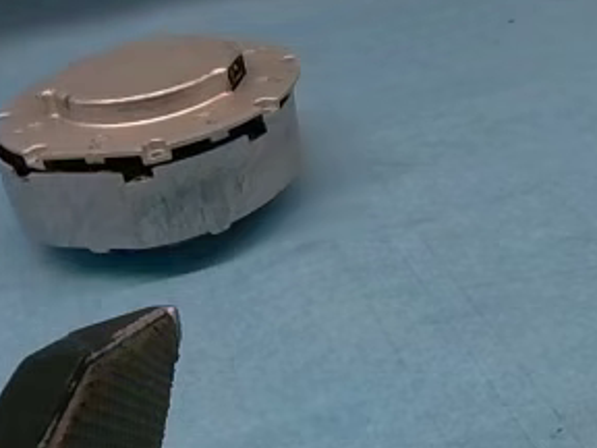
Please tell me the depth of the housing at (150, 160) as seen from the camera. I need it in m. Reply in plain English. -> The z-distance from the camera to the housing at (150, 160) is 0.221 m.
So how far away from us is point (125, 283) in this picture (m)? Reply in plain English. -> In this image, the depth of point (125, 283) is roughly 0.230 m.
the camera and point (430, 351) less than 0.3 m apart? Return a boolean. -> true
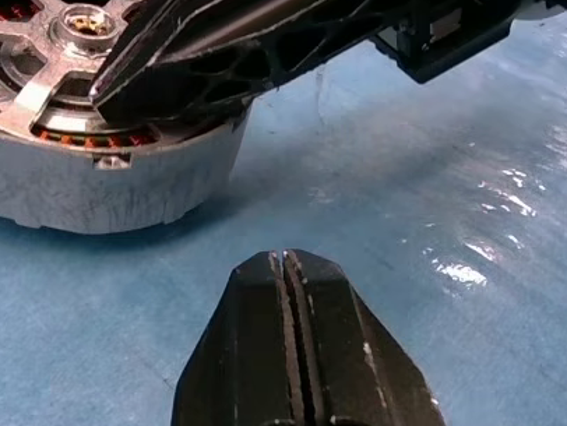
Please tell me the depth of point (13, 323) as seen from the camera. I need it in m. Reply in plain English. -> The z-distance from the camera to point (13, 323) is 0.119 m.
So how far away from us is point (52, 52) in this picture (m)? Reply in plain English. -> In this image, the depth of point (52, 52) is roughly 0.126 m.
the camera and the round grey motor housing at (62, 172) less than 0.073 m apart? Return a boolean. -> false
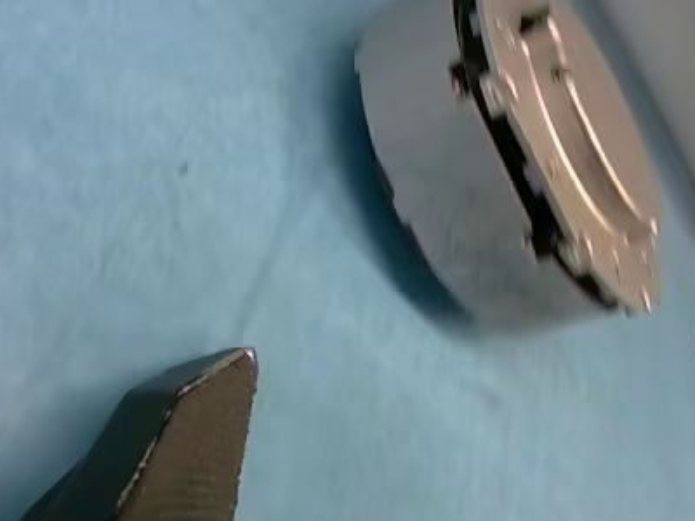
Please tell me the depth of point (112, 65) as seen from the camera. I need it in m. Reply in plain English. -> The z-distance from the camera to point (112, 65) is 0.112 m.
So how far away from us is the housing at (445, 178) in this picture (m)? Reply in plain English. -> In this image, the depth of the housing at (445, 178) is roughly 0.134 m.
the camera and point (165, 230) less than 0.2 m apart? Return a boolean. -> true
